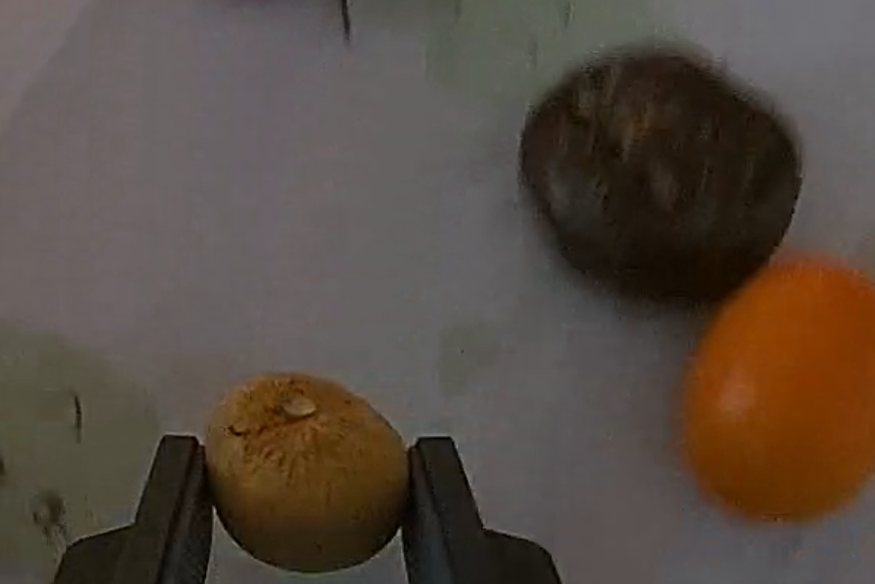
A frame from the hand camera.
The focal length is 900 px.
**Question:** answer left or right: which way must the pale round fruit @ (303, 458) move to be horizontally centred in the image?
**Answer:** right

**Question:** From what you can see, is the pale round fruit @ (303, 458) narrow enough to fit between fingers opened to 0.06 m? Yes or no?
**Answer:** yes

